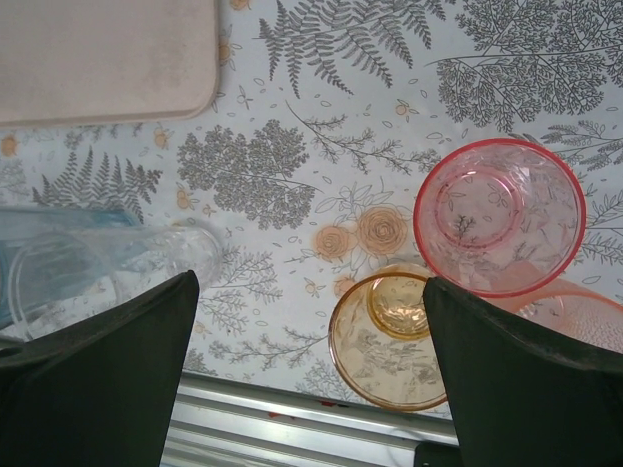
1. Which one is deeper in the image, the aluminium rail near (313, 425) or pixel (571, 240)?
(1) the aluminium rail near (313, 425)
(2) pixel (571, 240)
1
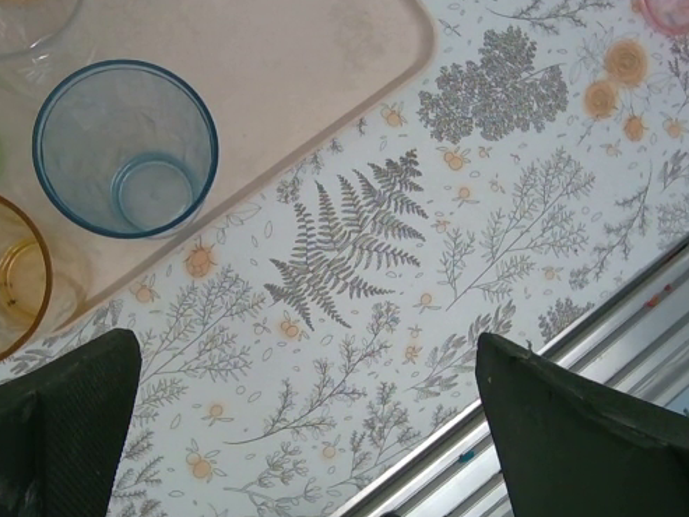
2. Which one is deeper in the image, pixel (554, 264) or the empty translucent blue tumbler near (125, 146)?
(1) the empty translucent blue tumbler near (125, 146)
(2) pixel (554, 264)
2
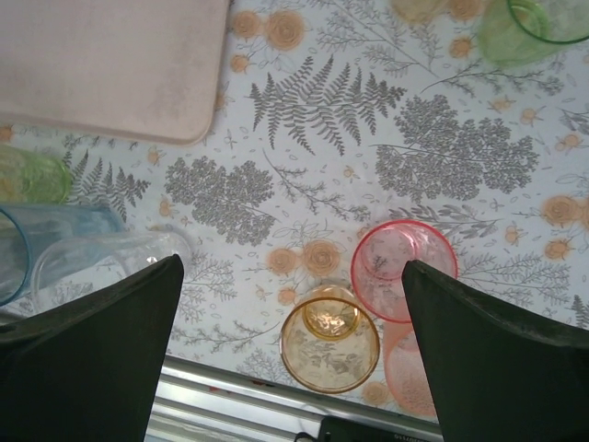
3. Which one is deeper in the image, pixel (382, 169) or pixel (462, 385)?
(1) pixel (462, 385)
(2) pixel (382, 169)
2
